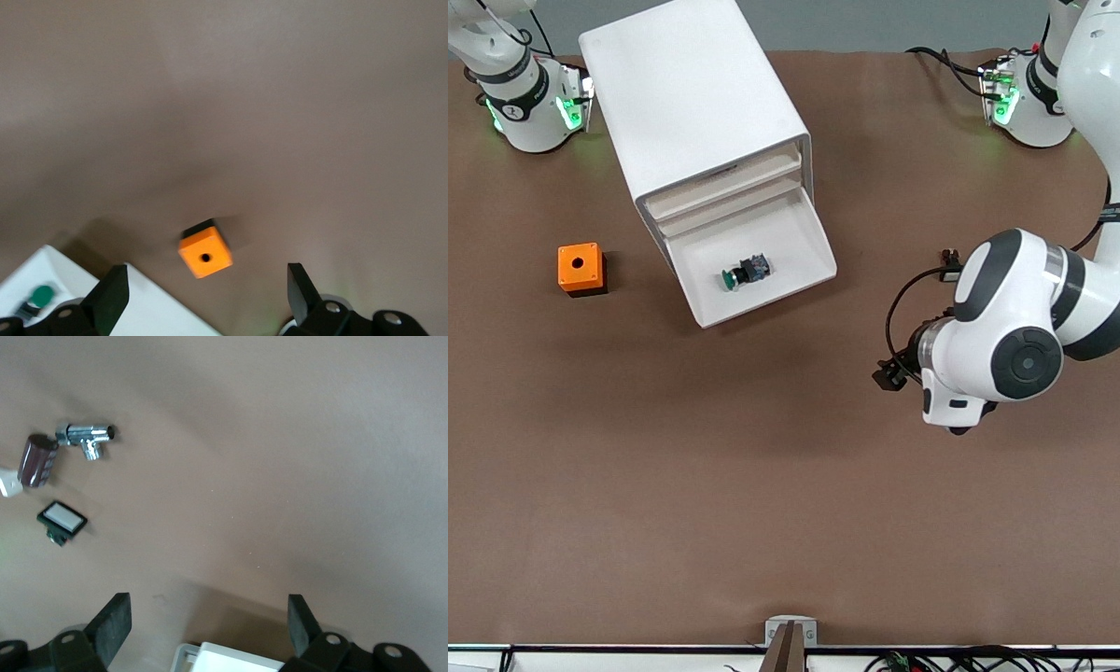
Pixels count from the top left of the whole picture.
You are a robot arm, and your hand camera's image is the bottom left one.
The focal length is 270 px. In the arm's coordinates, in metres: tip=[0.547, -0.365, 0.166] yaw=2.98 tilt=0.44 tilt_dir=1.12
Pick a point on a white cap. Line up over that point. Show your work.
White cap: at (63, 521)
Going straight down, the gripper lands at: (236, 488)
Error right in the picture ≈ -0.220 m
Error up in the picture ≈ -0.047 m
Picture right, in the arm's axes = (cos(yaw), sin(yaw)) = (cos(2.98), sin(2.98)) = (-0.987, 0.161)
Picture up, in the arm's axes = (-sin(yaw), cos(yaw)) = (-0.161, -0.987)
Move = error right × picture right + error up × picture up = -0.220 × (-0.987, 0.161) + (-0.047) × (-0.161, -0.987) = (0.225, 0.011) m
Target = tip + move = (0.547, -0.365) + (0.225, 0.011) = (0.772, -0.354) m
Distance to move = √(0.225² + 0.011²) = 0.225 m
Lined up to begin with (within 0.02 m)? 0.225 ≥ 0.02, so no
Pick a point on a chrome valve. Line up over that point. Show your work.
Chrome valve: at (86, 437)
Going straight down, the gripper lands at: (236, 488)
Error right in the picture ≈ -0.157 m
Error up in the picture ≈ 0.062 m
Picture right, in the arm's axes = (cos(yaw), sin(yaw)) = (cos(2.98), sin(2.98)) = (-0.987, 0.161)
Picture up, in the arm's axes = (-sin(yaw), cos(yaw)) = (-0.161, -0.987)
Move = error right × picture right + error up × picture up = -0.157 × (-0.987, 0.161) + 0.062 × (-0.161, -0.987) = (0.145, -0.086) m
Target = tip + move = (0.547, -0.365) + (0.145, -0.086) = (0.692, -0.451) m
Distance to move = √(0.145² + (-0.086)²) = 0.169 m
Lined up to begin with (within 0.02 m)? 0.169 ≥ 0.02, so no
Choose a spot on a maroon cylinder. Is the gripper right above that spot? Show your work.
Maroon cylinder: at (37, 460)
Going straight down, the gripper lands at: (236, 488)
Error right in the picture ≈ -0.220 m
Error up in the picture ≈ 0.037 m
Picture right, in the arm's axes = (cos(yaw), sin(yaw)) = (cos(2.98), sin(2.98)) = (-0.987, 0.161)
Picture up, in the arm's axes = (-sin(yaw), cos(yaw)) = (-0.161, -0.987)
Move = error right × picture right + error up × picture up = -0.220 × (-0.987, 0.161) + 0.037 × (-0.161, -0.987) = (0.211, -0.072) m
Target = tip + move = (0.547, -0.365) + (0.211, -0.072) = (0.758, -0.437) m
Distance to move = √(0.211² + (-0.072)²) = 0.223 m
Lined up (within 0.02 m)? 0.223 ≥ 0.02, so no
